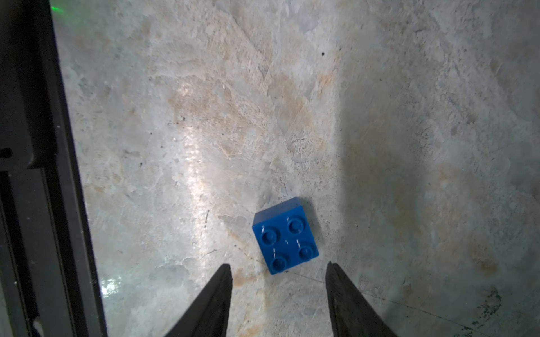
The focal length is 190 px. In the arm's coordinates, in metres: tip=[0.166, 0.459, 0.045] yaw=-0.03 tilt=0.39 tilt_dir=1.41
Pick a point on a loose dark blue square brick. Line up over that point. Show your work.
Loose dark blue square brick: pixel (285, 236)
Spot straight below the gripper: (273, 256)
Error right in the image ~ 0.007 m
Error up in the image ~ 0.012 m
Image right, in the arm's axes = (cos(yaw), sin(yaw)) = (cos(-0.03), sin(-0.03)) = (1.000, -0.030)
Image up, in the arm's axes = (-sin(yaw), cos(yaw)) = (0.030, 1.000)
Move = error right * image right + error up * image up = 0.007 * (1.000, -0.030) + 0.012 * (0.030, 1.000) = (0.007, 0.012) m
Target = tip + move = (0.166, 0.459) + (0.007, 0.012) = (0.173, 0.471) m
Length of the move = sqrt(0.007**2 + 0.012**2) = 0.014 m
Lined up already (within 0.02 m)? 0.014 < 0.02, so yes
